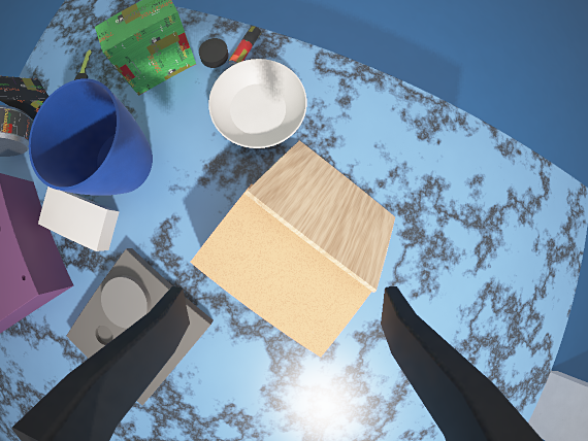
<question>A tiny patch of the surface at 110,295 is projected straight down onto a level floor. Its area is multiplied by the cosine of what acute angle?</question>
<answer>0 degrees.</answer>
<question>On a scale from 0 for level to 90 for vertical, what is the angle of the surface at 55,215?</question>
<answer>0 degrees.</answer>
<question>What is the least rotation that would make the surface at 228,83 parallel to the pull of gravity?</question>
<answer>44 degrees.</answer>
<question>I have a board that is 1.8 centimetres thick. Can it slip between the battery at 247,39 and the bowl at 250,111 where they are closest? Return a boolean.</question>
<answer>False</answer>
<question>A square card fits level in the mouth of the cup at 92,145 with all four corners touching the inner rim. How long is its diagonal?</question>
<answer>8.2 centimetres.</answer>
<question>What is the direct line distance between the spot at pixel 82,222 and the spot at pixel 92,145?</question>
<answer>7.8 centimetres.</answer>
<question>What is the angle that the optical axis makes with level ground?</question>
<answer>84 degrees.</answer>
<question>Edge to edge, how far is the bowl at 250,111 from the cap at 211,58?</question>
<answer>2.4 centimetres.</answer>
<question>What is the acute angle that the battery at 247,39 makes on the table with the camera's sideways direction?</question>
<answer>66 degrees.</answer>
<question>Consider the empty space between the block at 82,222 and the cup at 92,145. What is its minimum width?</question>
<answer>1.2 centimetres.</answer>
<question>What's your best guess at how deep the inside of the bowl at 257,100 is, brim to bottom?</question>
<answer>2.0 centimetres.</answer>
